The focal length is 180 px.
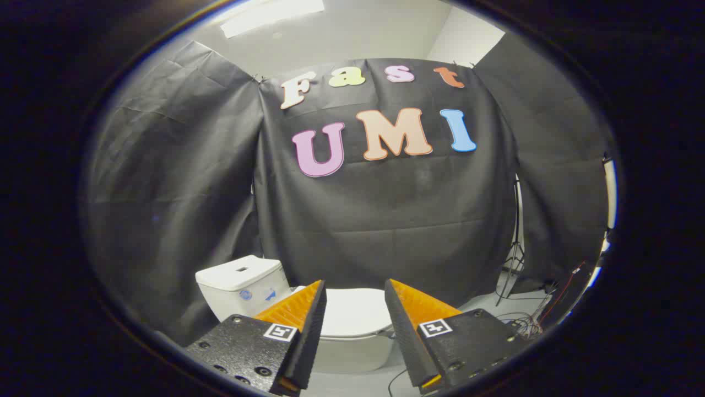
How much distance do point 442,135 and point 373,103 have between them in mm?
434

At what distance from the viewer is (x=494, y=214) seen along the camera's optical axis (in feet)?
2.39

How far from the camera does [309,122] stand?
89.1 cm

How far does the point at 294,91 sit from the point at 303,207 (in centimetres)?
89.6

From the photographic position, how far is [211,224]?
587 millimetres

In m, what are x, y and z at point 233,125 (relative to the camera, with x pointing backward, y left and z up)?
(-0.757, 0.737, 0.519)

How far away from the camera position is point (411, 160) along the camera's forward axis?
2.646 ft

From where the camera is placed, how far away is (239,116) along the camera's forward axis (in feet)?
2.60

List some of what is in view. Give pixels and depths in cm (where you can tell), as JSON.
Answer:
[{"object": "white toilet lid", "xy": [354, 315], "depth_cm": 45.7}, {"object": "ceiling light", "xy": [272, 15]}, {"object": "black cloth wall", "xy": [386, 220], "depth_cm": 80.4}, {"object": "stand", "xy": [514, 258]}, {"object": "tank", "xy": [242, 283], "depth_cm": 37.7}]

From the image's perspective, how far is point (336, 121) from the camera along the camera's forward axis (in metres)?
0.87

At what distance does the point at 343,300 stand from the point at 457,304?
27.29 inches

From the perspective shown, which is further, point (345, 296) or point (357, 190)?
point (357, 190)

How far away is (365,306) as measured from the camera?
1.669 ft

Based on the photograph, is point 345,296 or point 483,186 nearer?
point 345,296

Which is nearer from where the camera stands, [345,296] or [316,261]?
[345,296]

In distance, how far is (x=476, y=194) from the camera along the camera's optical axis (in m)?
0.75

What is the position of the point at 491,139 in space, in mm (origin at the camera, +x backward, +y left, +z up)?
(-741, -774, 420)

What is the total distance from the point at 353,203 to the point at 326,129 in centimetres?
48.1
